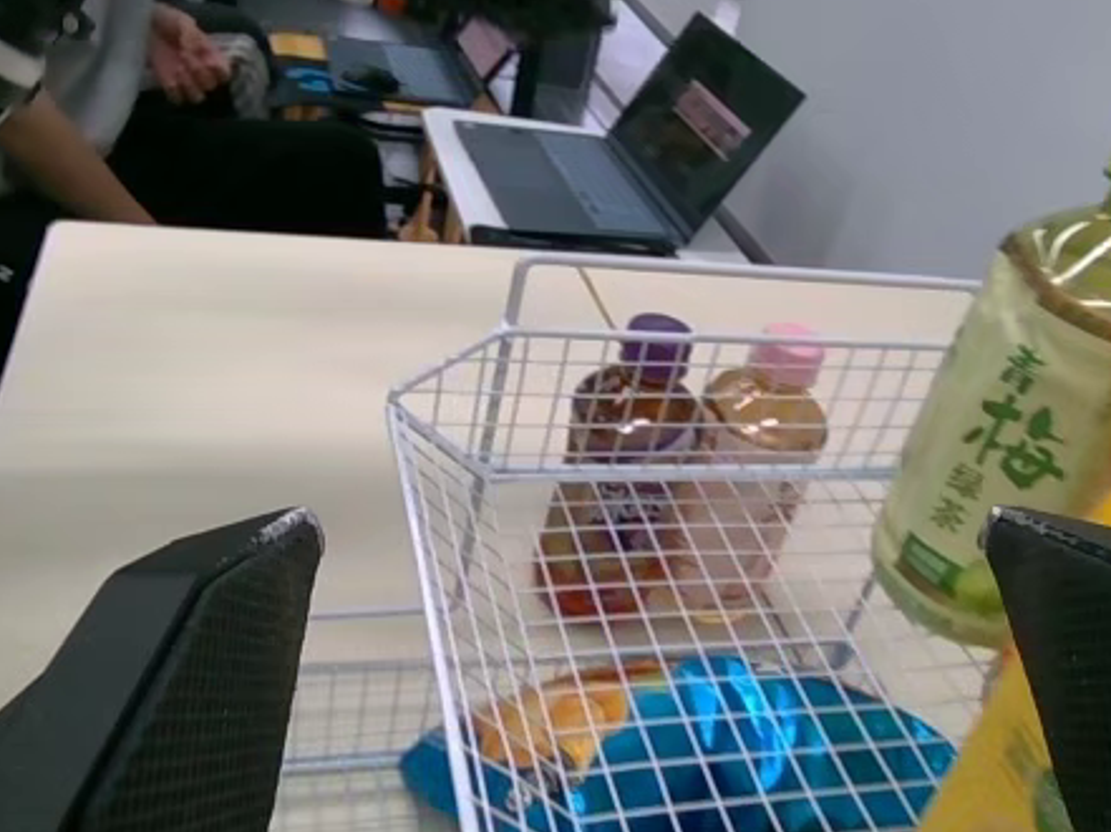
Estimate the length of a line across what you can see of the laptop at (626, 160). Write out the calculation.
Real size ~ 38.3 cm
Edge pixels: (504, 216), (791, 86)
Size in the image = sqrt((791 - 504)**2 + (216 - 86)**2) = 315 px
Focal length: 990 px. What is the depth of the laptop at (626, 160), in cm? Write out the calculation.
Distance = focal length * real size / size in the image = 990 * 38.3 / 315 = 120.4 cm
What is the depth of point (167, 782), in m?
0.066
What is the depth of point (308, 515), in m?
0.100
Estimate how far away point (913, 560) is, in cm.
28.6
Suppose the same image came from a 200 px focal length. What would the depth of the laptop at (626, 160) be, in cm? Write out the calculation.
Distance = focal length * real size / size in the image = 200 * 38.3 / 315 = 24.3 cm
